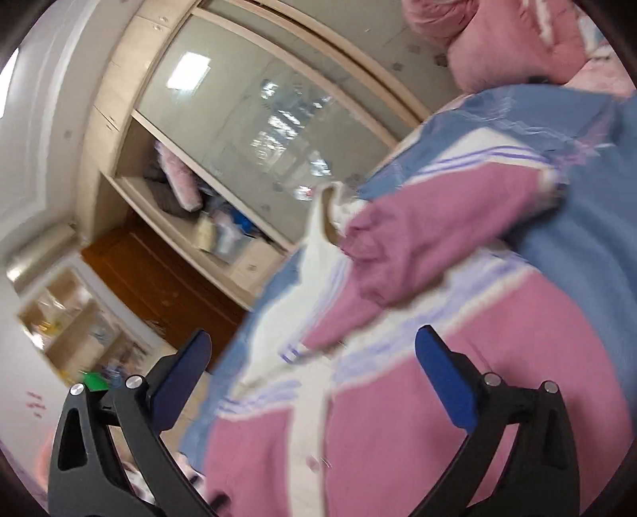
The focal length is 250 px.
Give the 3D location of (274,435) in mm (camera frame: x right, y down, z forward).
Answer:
(-55, 238, 266)

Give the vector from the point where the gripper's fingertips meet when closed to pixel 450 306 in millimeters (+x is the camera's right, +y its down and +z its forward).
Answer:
(120, 5, 63)

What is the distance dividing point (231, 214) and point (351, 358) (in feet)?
4.364

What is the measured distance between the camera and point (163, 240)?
94.63 inches

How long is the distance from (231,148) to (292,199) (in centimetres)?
44.4

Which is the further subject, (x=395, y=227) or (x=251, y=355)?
(x=251, y=355)

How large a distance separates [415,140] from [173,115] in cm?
130.7

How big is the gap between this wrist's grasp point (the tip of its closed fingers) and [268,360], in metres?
0.340

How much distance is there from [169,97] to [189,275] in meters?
1.856

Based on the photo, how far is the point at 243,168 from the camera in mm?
1211

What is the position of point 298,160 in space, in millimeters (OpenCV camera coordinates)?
(-79, -494, 1152)

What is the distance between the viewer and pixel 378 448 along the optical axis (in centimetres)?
15.4

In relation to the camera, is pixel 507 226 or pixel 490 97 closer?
pixel 507 226

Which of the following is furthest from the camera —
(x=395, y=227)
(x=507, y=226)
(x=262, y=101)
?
(x=262, y=101)

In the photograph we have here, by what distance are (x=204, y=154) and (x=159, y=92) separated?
0.558 m

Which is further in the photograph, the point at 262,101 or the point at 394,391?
the point at 262,101

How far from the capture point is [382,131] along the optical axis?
100.6 cm

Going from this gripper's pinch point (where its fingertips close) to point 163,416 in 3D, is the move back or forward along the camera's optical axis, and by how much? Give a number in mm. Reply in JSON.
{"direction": "back", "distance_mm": 70}

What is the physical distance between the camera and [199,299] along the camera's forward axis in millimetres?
2314

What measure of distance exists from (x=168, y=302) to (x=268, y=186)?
161.9 cm

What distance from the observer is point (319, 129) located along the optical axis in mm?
1055

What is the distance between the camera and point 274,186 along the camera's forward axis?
124.2 centimetres

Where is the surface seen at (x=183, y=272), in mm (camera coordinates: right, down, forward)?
(-1413, 138, 2368)

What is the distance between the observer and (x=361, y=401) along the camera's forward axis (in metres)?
0.208

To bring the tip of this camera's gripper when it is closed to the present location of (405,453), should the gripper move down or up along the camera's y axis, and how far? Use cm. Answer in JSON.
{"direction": "down", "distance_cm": 11.2}

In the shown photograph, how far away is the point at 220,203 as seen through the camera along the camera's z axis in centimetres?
141.5

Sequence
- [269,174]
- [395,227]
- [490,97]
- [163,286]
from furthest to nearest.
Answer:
[163,286]
[269,174]
[490,97]
[395,227]
